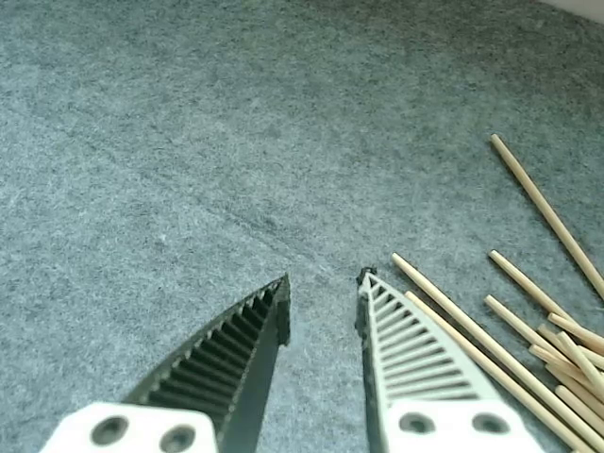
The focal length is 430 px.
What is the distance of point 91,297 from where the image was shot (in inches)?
8.53

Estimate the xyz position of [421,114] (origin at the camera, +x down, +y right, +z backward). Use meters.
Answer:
(-0.075, 0.080, -0.288)

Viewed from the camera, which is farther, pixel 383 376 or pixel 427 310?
pixel 427 310

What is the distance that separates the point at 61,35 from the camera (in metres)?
0.31

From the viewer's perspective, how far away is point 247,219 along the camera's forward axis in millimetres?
243

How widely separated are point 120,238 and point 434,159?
193 mm

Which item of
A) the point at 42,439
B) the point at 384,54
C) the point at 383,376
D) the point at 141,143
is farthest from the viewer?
the point at 384,54

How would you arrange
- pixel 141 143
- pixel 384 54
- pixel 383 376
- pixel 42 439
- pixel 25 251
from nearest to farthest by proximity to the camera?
pixel 383 376
pixel 42 439
pixel 25 251
pixel 141 143
pixel 384 54

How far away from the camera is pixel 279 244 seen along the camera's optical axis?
9.32 inches

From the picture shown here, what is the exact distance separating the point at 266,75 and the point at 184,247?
140 mm

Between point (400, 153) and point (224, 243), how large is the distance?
12.5 centimetres

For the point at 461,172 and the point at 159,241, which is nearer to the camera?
the point at 159,241

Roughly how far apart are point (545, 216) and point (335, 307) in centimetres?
13.8

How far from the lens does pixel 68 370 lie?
200 millimetres

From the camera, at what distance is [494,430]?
0.07 meters

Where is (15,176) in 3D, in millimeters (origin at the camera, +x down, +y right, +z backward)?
(-28, -167, -248)

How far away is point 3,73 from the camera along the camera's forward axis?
11.24 inches

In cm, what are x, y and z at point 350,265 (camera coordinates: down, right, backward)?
(2.2, 2.6, -23.3)

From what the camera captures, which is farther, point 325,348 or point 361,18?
point 361,18

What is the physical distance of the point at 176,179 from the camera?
253mm

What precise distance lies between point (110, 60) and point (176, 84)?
0.167ft

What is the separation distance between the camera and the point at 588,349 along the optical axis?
21.4 cm

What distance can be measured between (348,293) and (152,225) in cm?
11.5
